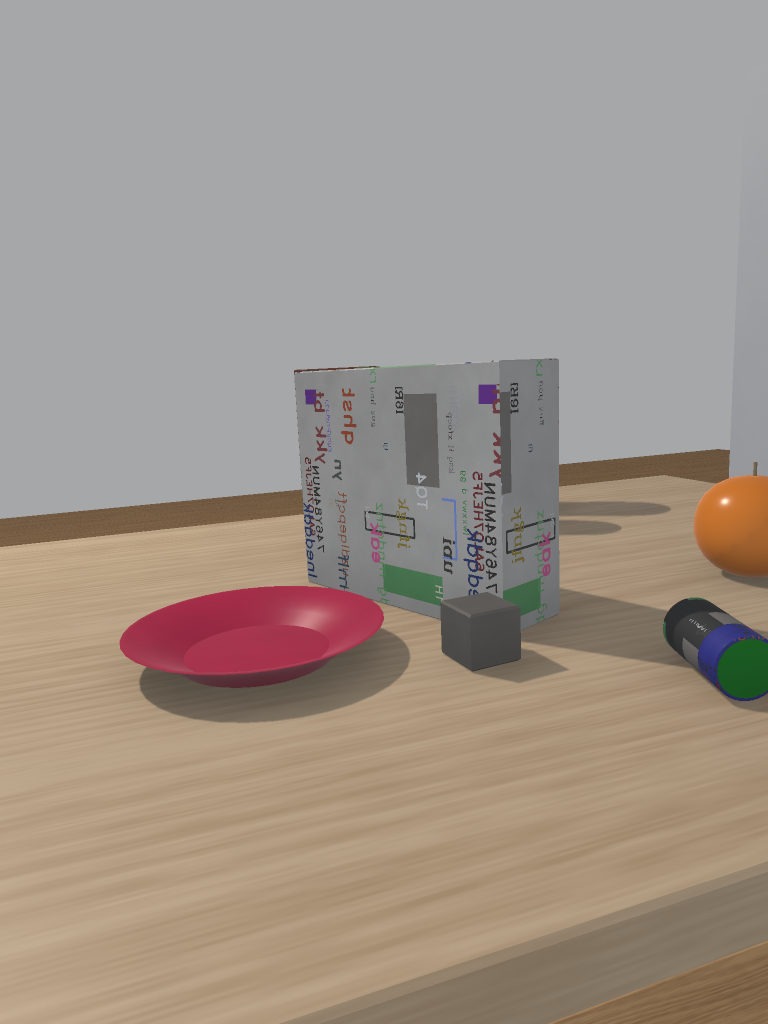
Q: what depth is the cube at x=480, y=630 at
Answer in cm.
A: 39.6
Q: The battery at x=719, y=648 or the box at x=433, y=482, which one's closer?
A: battery
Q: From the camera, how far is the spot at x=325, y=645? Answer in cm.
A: 43.7
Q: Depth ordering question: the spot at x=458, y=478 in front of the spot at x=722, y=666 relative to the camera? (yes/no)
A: No.
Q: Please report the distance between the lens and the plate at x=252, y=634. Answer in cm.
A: 46.2
